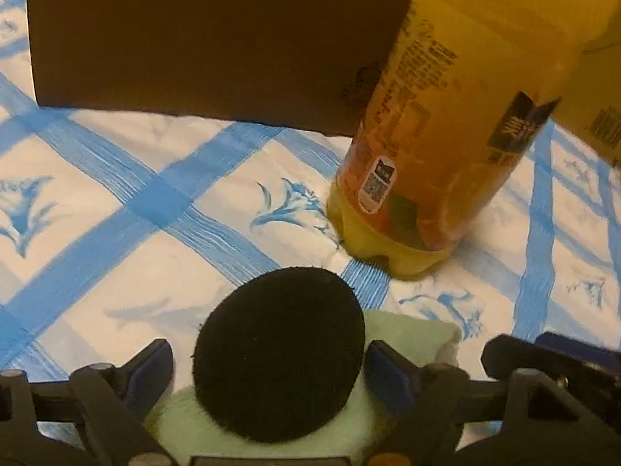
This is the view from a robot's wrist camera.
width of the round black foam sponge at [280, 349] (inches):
2
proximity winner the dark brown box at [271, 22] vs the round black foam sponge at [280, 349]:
round black foam sponge
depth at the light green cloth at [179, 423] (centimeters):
14
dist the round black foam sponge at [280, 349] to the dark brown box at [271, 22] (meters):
0.18
